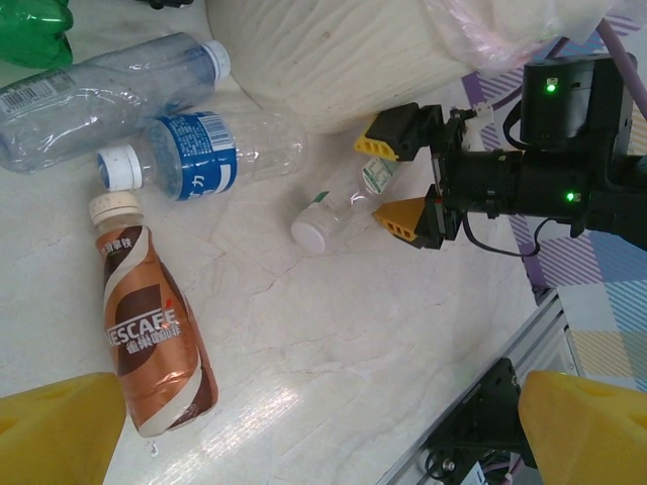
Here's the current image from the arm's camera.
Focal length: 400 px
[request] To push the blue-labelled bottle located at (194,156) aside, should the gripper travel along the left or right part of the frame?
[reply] left
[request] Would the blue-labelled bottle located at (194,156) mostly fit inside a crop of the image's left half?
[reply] yes
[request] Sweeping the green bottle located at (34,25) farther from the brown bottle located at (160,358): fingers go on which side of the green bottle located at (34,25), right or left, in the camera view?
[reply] right
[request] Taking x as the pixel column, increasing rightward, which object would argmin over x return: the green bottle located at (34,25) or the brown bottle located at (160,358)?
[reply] the green bottle
